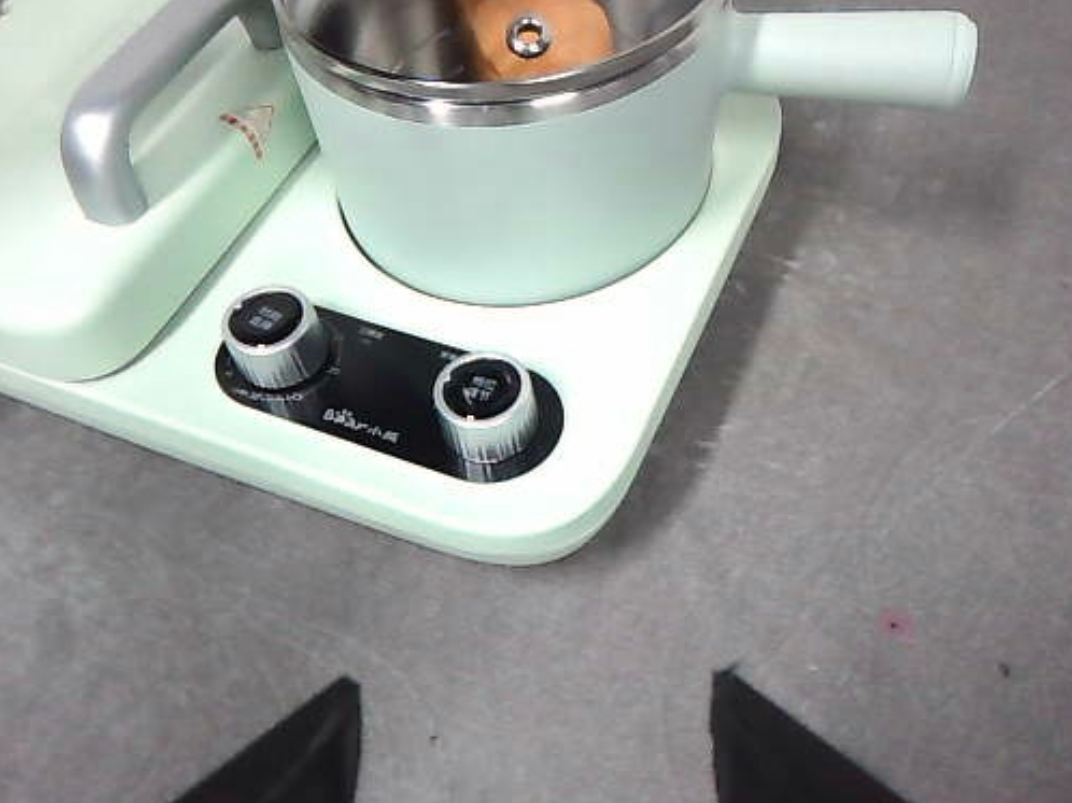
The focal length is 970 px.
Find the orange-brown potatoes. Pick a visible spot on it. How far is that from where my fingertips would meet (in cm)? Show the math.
Where the fingertips would meet: at (537, 707), depth ≈ 12.3 cm
Orange-brown potatoes: at (509, 9), depth ≈ 32.6 cm
Forward = object depth - fingertip depth = 32.6 - 12.3 = 20.3 cm
Right of the fingertips ≈ -0.8 cm
Down from the fingertips ≈ -18.5 cm
Straight-line distance = √(forward² + right² + down²) = √(20.3² + (-0.8)² + (-18.5)²) = 27.5 cm
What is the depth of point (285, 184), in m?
0.409
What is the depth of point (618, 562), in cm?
36.2
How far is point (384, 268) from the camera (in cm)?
37.3
